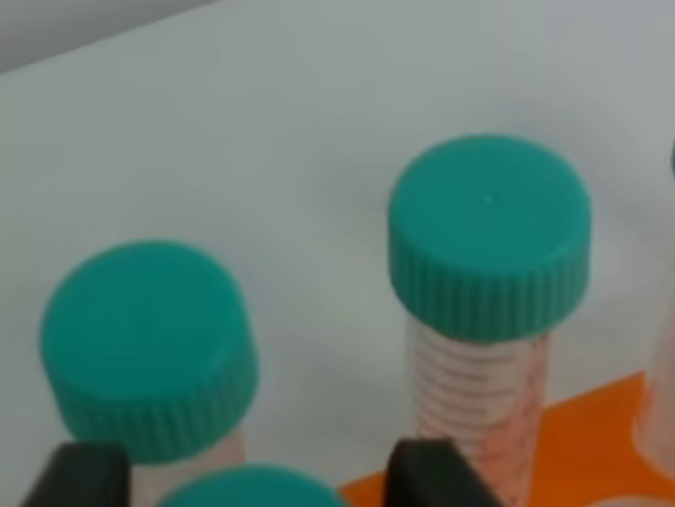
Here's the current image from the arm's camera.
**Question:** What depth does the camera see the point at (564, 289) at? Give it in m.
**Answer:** I'd estimate 0.121 m.

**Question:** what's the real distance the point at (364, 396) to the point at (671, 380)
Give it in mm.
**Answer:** Somewhere around 132 mm.

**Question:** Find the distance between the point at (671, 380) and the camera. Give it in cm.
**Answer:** Roughly 16.2 cm from the viewpoint.

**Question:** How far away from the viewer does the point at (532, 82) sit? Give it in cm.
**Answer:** 35.9 cm, roughly.

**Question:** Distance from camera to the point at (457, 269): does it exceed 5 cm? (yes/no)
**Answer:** Yes.

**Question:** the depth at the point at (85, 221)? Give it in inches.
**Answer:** Roughly 12.7 in from the viewpoint.

